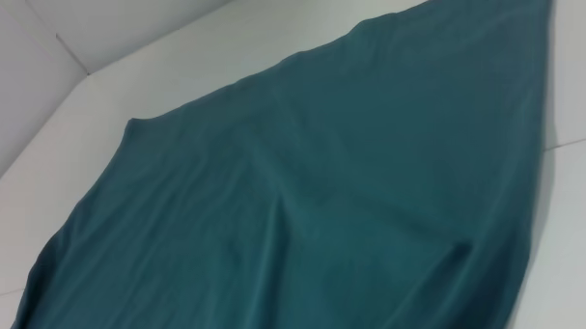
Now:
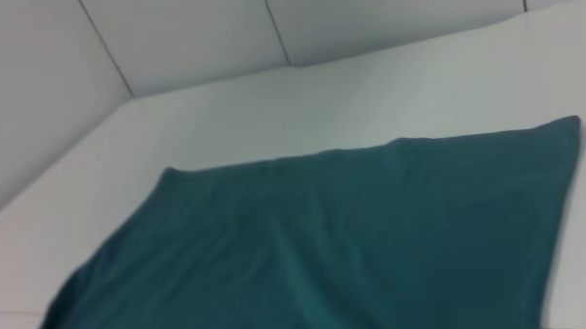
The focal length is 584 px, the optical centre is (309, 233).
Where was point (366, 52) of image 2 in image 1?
out of view
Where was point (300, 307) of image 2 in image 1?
[285, 203]
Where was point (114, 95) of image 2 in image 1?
[70, 74]
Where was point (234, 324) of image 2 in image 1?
[219, 239]
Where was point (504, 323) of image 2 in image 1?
[503, 153]
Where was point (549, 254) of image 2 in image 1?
[540, 76]
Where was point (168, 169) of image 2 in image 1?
[132, 120]
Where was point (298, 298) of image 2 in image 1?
[282, 196]
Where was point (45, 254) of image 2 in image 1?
[24, 233]
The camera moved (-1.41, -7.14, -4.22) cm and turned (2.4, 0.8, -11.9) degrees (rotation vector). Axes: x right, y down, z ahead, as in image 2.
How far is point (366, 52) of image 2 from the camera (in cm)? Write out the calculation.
Match in image 1: out of view, so can't triangulate
Depth by eye ~ 93.8 cm
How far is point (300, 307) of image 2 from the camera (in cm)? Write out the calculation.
Match in image 1: (285, 203)
Lens distortion: small
With the camera's turn undone = (285, 203) rotated by (-2.4, -0.8, 11.9) degrees = (281, 222)
Shift in y = 222 - 307 = -85 px
Pixels from centre = 222 - 233 = -11 px
Depth = (focal length * move down - pixels from centre * move ahead) / shift = (584 * (-7.14) - (-11) * (-4.22)) / (-85) = (-4169.76 - 46.42) / (-85) = -4216.18 / (-85) = 49.6 cm
